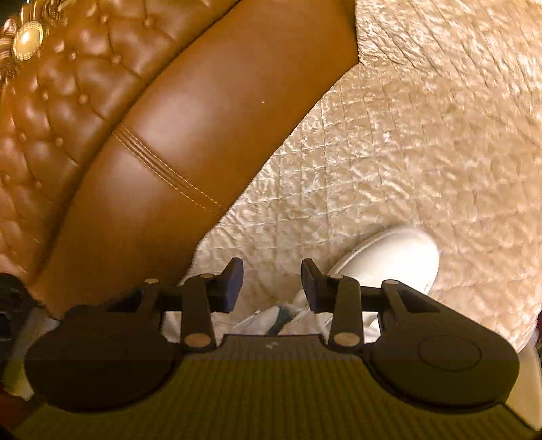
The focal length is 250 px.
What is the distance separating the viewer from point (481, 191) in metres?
0.259

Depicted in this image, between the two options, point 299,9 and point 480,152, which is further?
point 299,9

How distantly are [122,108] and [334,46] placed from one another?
436 millimetres

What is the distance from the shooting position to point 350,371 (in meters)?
0.049

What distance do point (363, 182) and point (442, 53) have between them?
1.051ft

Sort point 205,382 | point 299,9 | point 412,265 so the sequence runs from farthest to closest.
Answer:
point 299,9, point 412,265, point 205,382

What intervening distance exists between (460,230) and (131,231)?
0.534 metres

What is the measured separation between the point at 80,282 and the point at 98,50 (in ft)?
1.537

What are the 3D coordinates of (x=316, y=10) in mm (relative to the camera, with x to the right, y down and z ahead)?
(86, -431, 392)

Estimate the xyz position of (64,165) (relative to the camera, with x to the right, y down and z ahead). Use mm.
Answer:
(-392, -96, 342)

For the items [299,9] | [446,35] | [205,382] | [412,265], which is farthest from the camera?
[299,9]

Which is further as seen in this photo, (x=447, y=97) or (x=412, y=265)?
(x=447, y=97)

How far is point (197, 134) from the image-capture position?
0.416m

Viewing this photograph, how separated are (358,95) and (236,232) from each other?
345 millimetres

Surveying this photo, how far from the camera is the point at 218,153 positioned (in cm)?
43.8

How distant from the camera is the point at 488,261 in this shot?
227mm

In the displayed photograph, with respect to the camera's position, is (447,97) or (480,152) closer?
(480,152)

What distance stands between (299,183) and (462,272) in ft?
0.936

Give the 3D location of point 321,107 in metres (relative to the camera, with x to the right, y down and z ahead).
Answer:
(0.092, -0.214, 0.458)

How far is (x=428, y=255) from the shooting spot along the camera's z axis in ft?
0.768

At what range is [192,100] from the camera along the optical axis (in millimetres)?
395

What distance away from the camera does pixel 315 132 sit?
1.454 feet

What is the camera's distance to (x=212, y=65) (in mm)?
387
